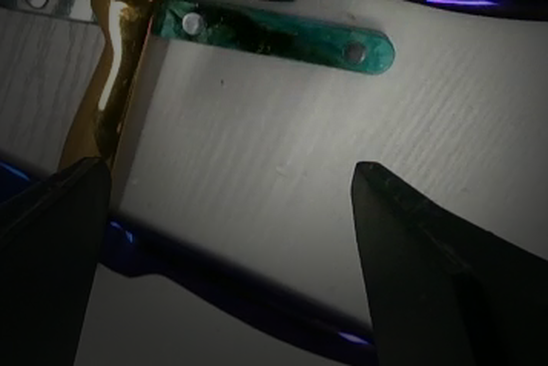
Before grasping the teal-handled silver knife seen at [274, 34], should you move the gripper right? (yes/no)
yes
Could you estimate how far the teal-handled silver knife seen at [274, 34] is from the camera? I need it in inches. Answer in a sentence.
The range from the camera to the teal-handled silver knife seen at [274, 34] is 6.7 inches.
